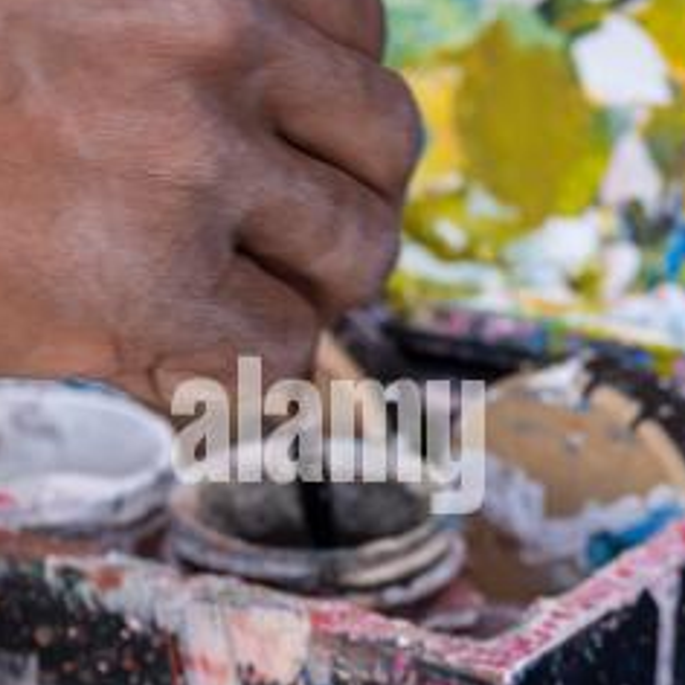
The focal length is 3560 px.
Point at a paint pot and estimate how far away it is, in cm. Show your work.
Location: (285, 547)
Endpoints: (172, 515), (462, 552)
Span in pixels = sqrt((462 - 172)**2 + (552 - 515)**2) = 292 px
Actual span ~ 6.5 cm
Depth = focal length * actual span / span in pixels = 3560 * 6.5 / 292 = 79.2 cm
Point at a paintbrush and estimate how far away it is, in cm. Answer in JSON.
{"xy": [309, 489], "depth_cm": 79.8}
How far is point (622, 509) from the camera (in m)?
0.806
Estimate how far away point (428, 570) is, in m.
0.784
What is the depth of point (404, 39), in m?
0.893
